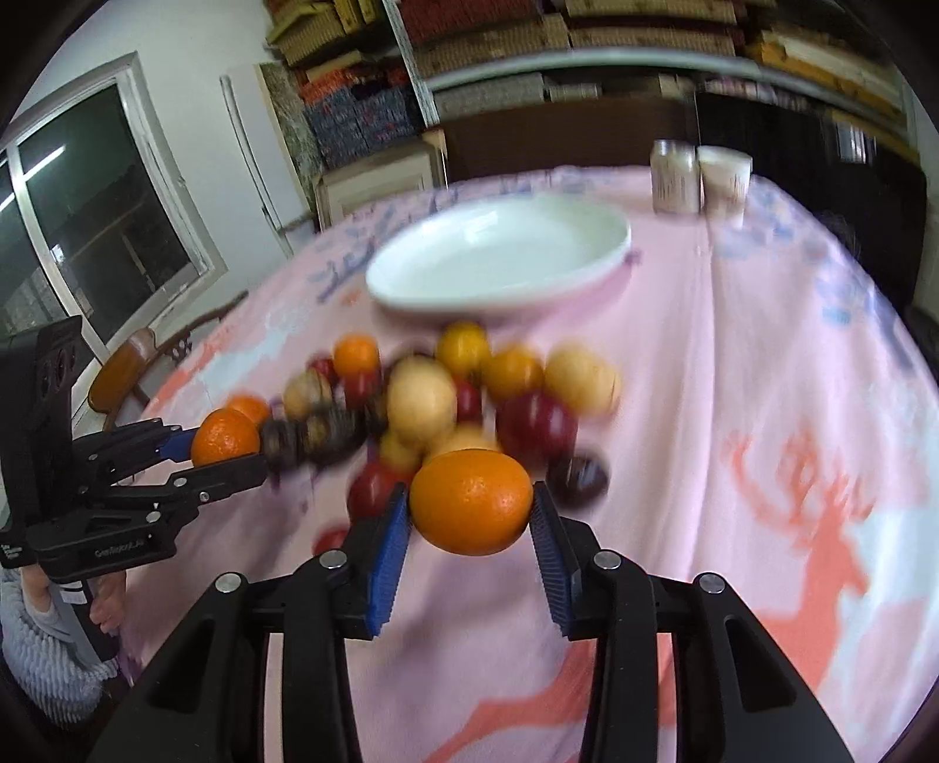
Estimate how far from the lens the orange fruit is.
(A) 7.2 cm
(B) 3.6 cm
(C) 10.2 cm
(D) 5.0 cm

C

Give your best guess for how wide the orange fruit is.
(A) 5.5 cm
(B) 2.7 cm
(C) 3.9 cm
(D) 1.9 cm

C

